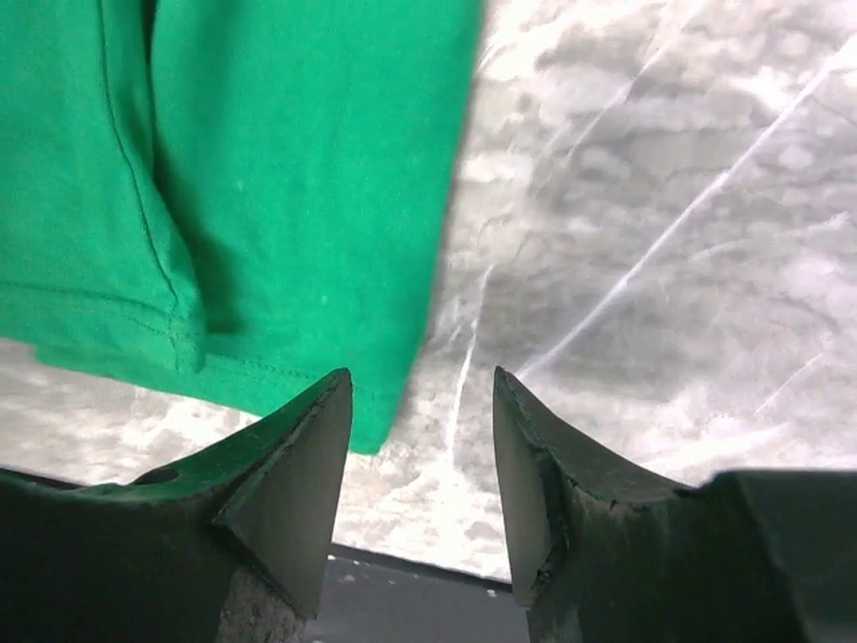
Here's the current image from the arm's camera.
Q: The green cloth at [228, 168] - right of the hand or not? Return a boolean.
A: false
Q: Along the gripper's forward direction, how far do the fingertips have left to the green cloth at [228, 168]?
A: Looks like 2.2in.
